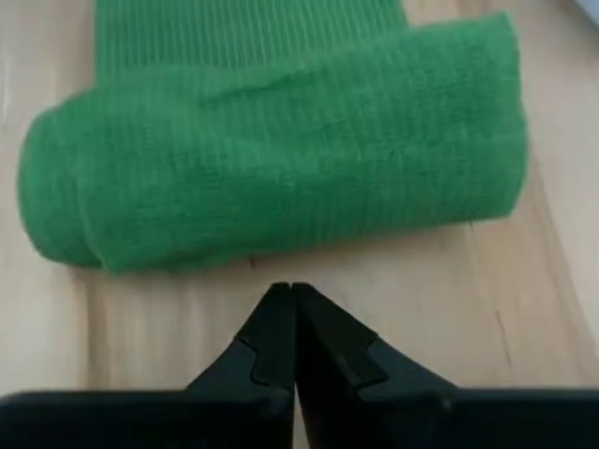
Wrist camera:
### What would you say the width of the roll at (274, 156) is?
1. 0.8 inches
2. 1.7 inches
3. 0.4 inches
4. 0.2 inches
2

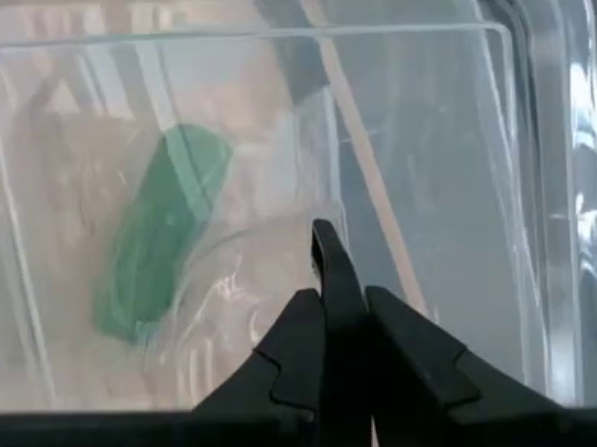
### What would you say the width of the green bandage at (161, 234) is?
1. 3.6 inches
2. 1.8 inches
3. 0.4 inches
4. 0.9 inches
2

